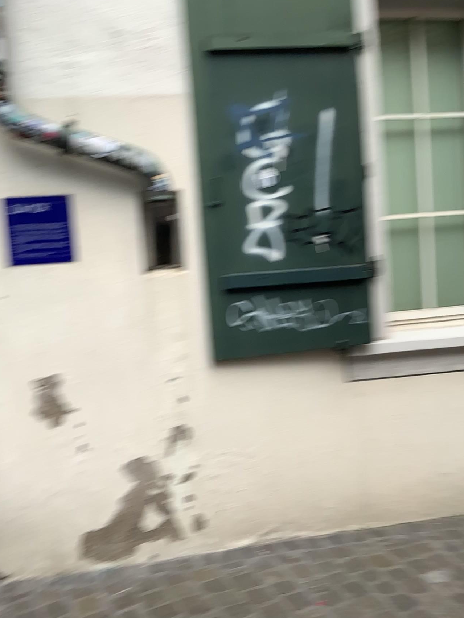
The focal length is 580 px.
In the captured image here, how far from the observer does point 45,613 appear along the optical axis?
217 centimetres

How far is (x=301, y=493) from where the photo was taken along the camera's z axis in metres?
2.70

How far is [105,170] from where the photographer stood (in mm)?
2434

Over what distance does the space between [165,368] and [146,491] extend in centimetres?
54

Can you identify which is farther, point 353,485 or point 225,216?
point 353,485

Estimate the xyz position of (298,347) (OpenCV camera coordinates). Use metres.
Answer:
(0.30, 0.17, 2.59)

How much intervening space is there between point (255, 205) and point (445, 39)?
1.48 meters

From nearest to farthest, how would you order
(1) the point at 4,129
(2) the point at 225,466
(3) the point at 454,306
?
1. (1) the point at 4,129
2. (2) the point at 225,466
3. (3) the point at 454,306

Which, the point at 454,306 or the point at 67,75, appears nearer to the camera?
the point at 67,75

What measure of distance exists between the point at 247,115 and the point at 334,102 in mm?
391

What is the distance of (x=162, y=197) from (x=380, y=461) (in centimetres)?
158

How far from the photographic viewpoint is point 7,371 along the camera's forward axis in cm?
242

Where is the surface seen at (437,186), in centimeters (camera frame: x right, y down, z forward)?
(109, -65, 310)

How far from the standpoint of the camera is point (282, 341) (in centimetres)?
257

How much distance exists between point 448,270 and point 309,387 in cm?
110

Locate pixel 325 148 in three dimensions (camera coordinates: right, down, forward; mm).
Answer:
(410, -701, 2544)

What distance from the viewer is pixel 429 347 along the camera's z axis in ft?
9.02

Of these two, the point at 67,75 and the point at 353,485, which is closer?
the point at 67,75

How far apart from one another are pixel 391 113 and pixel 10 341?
218 cm

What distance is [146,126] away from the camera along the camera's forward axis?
246 centimetres

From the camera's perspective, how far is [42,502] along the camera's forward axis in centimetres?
245

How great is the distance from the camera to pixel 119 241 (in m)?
2.47

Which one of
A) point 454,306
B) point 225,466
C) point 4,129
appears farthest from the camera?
point 454,306
